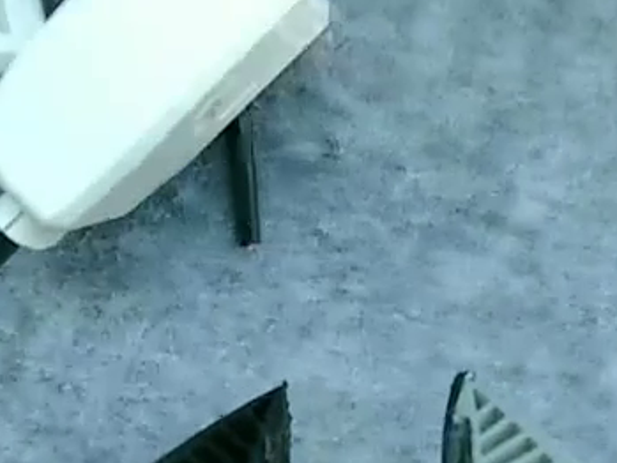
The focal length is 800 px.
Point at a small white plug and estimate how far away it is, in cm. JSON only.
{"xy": [200, 7], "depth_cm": 9.4}
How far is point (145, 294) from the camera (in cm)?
13.7
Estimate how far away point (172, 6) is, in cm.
9.5
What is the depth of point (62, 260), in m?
0.136
